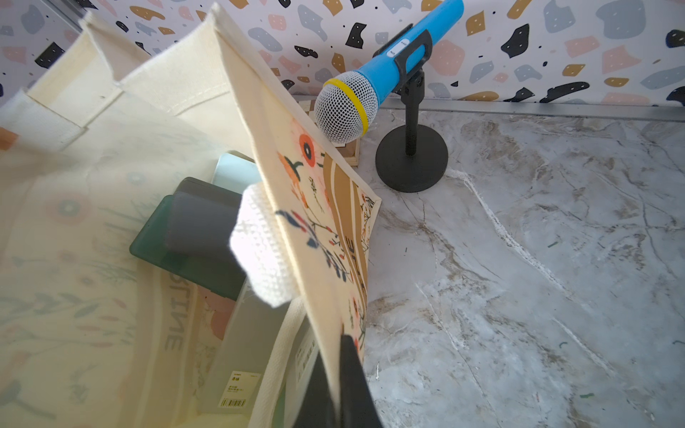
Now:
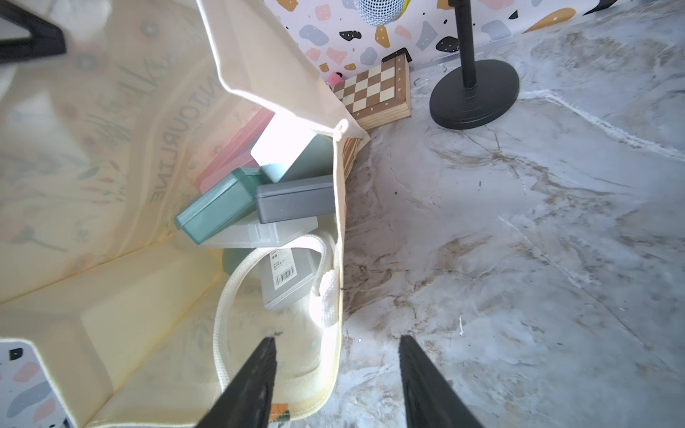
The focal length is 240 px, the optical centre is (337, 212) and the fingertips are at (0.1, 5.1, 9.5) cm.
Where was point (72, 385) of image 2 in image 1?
out of view
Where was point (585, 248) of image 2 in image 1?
[465, 320]
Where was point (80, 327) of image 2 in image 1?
out of view
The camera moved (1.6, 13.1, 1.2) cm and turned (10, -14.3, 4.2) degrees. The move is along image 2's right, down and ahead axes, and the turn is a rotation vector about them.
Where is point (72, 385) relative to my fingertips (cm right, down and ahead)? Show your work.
Match in image 1: out of view, so can't triangulate
Estimated depth ≈ 15.2 cm
Right of the camera ≈ -16.8 cm
Down from the camera ≈ 10.2 cm
From the fingertips = (right, down, depth) - fingertips = (-16.8, 10.2, 15.2) - (0.1, 5.1, 9.5) = (-16.9, 5.1, 5.7) cm
If I closed now, would that point be between the fingertips? no
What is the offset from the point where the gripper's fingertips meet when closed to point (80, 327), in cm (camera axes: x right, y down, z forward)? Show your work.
Match in image 1: out of view, so can't triangulate
Estimated depth ≈ 17.6 cm
Right of the camera ≈ -18.9 cm
Down from the camera ≈ 7.9 cm
From the fingertips = (right, down, depth) - fingertips = (-18.9, 7.9, 17.6) - (0.1, 5.1, 9.5) = (-19.0, 2.8, 8.1) cm
If I closed now, would that point be between the fingertips? no
